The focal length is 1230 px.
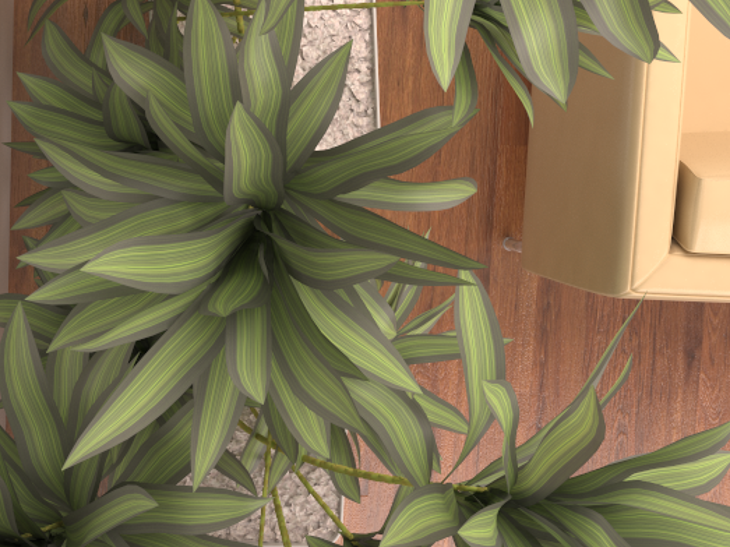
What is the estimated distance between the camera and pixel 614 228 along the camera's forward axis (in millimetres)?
1992

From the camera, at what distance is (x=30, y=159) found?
2584 millimetres

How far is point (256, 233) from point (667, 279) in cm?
80

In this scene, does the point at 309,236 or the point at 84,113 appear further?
the point at 84,113

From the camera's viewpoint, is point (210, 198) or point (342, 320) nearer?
point (342, 320)

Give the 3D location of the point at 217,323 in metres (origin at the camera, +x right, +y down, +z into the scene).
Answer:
(-0.16, 0.05, 1.32)

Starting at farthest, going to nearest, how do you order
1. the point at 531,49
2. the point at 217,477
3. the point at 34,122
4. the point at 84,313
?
the point at 217,477
the point at 34,122
the point at 84,313
the point at 531,49

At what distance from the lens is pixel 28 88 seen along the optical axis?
187 centimetres

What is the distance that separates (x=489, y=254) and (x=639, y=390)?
18.5 inches

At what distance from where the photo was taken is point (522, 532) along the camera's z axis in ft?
4.92

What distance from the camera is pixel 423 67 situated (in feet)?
8.78

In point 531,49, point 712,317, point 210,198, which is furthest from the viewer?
point 712,317

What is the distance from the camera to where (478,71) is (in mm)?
2692

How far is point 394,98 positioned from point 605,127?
2.34ft

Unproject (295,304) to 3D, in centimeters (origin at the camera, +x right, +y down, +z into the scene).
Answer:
(-8, 3, 133)

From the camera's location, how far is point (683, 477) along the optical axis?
4.77ft

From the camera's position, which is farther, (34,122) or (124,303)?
(34,122)

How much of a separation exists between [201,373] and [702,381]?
182 centimetres

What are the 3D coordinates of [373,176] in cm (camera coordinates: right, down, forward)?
(1, -11, 145)

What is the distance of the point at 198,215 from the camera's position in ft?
5.02

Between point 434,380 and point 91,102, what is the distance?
113cm

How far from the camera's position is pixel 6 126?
8.22 feet

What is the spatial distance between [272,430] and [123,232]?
1.02 feet
